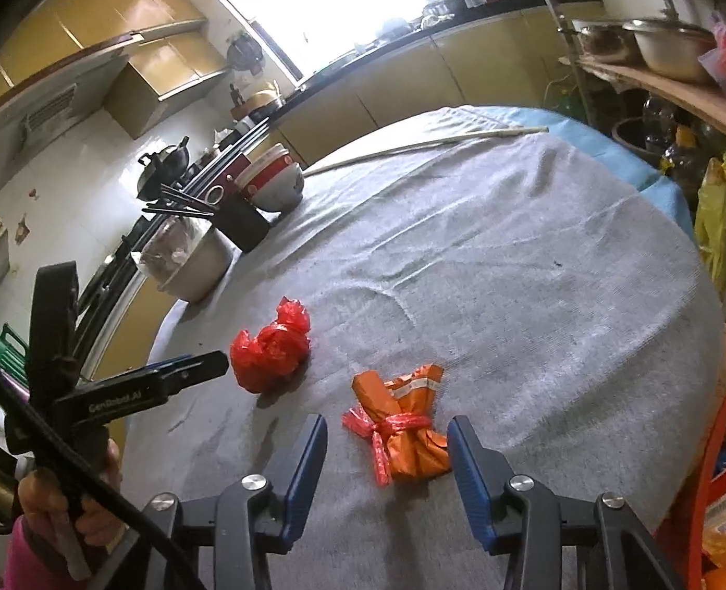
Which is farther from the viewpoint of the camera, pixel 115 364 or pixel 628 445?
pixel 115 364

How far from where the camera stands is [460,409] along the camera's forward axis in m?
0.166

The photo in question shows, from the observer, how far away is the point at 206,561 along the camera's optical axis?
0.180 meters

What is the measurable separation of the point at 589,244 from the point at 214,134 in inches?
81.67

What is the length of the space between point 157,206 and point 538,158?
589mm

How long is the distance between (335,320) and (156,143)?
184.6cm

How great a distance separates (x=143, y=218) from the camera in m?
0.984

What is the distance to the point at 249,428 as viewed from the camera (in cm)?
25.7

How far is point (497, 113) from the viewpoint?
40.4 cm

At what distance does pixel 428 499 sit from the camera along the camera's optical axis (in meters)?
0.141

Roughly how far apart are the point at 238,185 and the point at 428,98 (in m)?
1.108

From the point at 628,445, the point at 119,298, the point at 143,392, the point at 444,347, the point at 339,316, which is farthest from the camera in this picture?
the point at 119,298

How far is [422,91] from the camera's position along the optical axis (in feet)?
3.982

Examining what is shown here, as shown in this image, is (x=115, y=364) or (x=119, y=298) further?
(x=119, y=298)

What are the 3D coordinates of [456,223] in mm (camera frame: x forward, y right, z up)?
(276, 83, 66)

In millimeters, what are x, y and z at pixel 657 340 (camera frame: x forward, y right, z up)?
(112, 151, -17)

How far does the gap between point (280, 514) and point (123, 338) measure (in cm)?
79.6

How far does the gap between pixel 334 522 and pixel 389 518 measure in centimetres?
3.9

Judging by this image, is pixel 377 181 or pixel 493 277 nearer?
pixel 493 277

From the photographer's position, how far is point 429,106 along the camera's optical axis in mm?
1257

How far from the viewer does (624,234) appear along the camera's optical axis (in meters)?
0.160

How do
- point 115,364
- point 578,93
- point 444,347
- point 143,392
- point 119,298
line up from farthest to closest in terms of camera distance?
point 578,93 → point 119,298 → point 115,364 → point 444,347 → point 143,392

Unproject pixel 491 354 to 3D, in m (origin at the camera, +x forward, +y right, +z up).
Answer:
(0.178, 0.076, -0.034)
